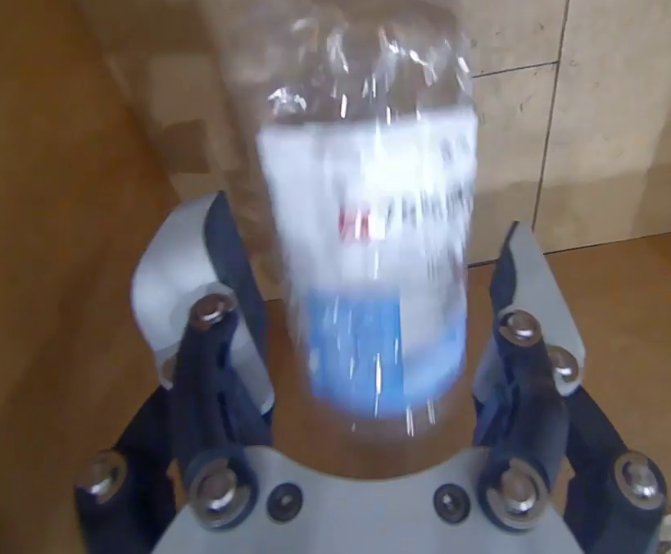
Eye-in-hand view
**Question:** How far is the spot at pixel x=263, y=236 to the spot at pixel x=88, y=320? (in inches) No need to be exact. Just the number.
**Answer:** 4

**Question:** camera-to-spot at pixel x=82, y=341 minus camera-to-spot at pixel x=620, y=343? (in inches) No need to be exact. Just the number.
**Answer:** -2

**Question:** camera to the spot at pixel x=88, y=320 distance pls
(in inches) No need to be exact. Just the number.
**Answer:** 5

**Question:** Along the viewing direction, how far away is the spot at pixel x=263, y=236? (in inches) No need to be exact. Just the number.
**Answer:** 8

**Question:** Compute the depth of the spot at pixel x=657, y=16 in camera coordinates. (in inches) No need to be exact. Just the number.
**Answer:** 5

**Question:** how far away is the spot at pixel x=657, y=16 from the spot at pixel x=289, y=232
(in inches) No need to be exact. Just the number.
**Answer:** 7

